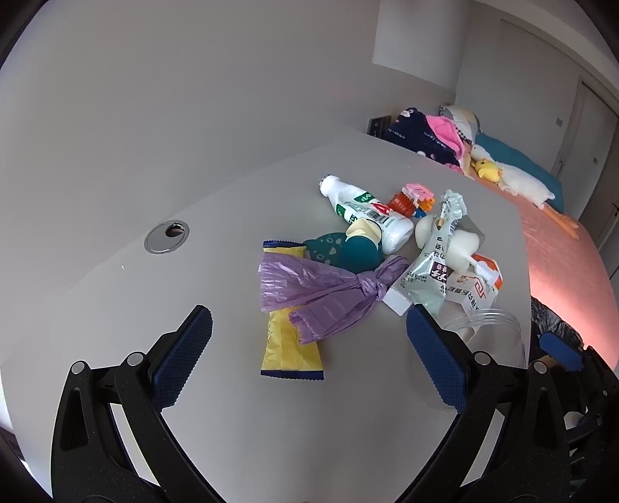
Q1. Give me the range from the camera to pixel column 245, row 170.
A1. 37.6 centimetres

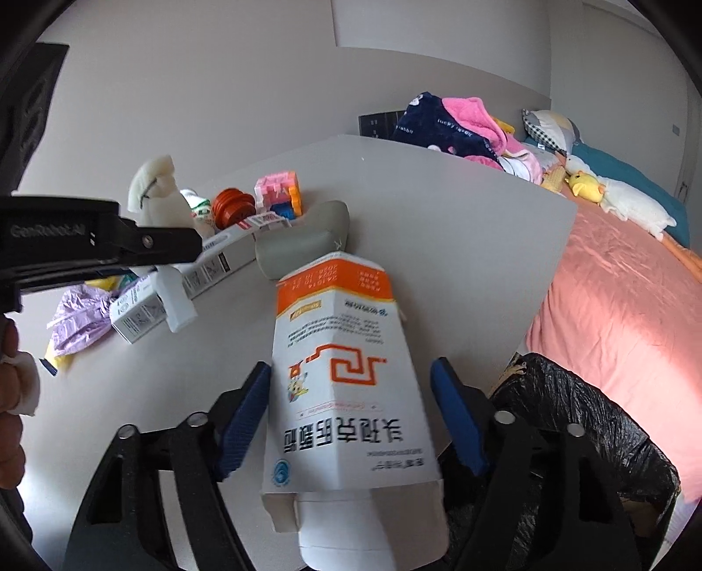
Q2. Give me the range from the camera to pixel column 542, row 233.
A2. 21.0 centimetres

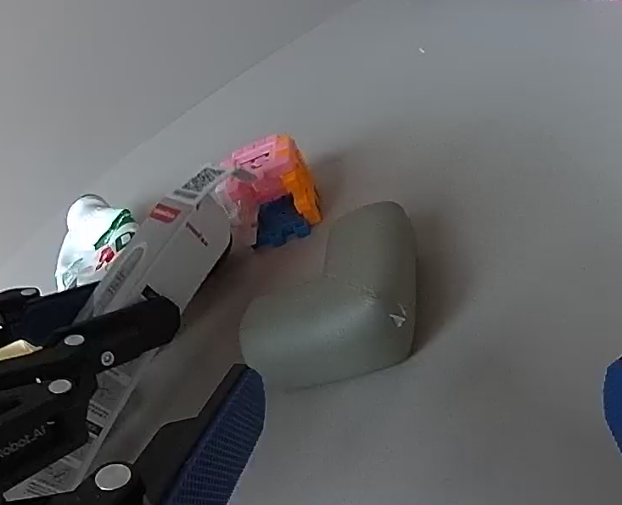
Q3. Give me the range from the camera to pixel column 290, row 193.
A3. 25.1 centimetres

